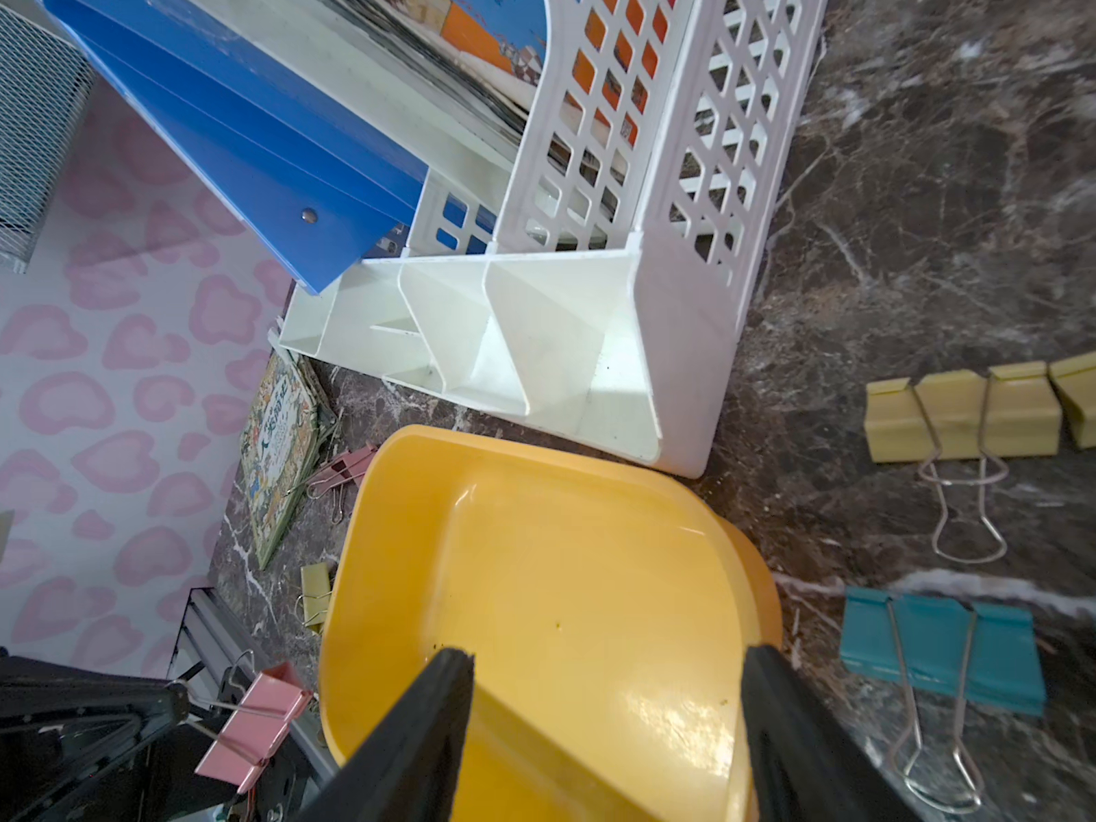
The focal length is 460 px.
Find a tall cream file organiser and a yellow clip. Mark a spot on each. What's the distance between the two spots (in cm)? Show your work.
Tall cream file organiser: at (579, 329), depth ≈ 25.2 cm
Yellow clip: at (1022, 418), depth ≈ 13.9 cm
Gap in the image plane ≈ 14.6 cm
Depth gap = 25.2 − 13.9 = 11.3 cm
Total distance = √(gap in the image plane² + depth gap²) = √(14.6² + 11.3²) = 18.5 cm
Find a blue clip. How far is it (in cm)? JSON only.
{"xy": [1003, 680], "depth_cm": 13.0}
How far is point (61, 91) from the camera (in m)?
0.432
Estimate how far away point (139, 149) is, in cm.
56.3
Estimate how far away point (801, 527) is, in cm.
18.8
